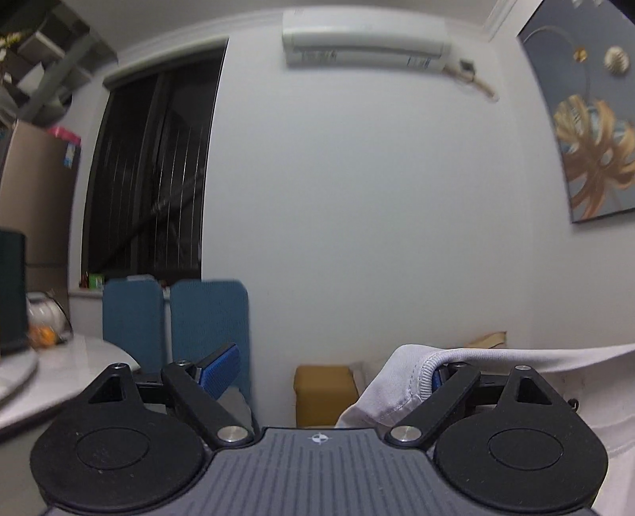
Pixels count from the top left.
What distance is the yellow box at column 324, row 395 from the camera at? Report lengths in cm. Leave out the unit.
100.7
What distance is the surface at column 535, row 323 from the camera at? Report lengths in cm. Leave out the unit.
110.4
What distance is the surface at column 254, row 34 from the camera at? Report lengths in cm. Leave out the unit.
117.9
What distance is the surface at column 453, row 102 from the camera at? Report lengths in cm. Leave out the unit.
112.3
